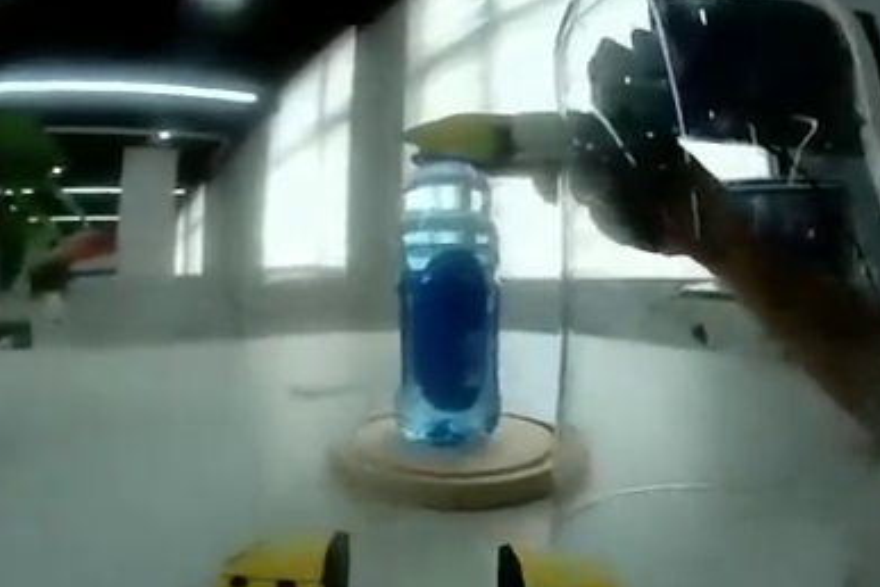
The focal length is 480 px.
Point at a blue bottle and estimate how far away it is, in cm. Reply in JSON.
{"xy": [446, 399], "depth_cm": 31.1}
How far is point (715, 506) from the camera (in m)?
0.24
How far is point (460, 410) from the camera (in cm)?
31.4
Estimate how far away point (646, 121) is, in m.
0.29
